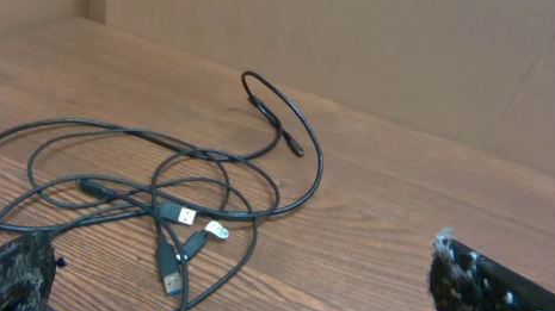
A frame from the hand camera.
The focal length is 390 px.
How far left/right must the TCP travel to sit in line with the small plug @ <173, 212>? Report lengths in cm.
Something like 6.3 cm left.
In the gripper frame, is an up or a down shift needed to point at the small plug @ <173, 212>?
Move the gripper down.
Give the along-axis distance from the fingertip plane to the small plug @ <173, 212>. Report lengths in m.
About 0.191 m.
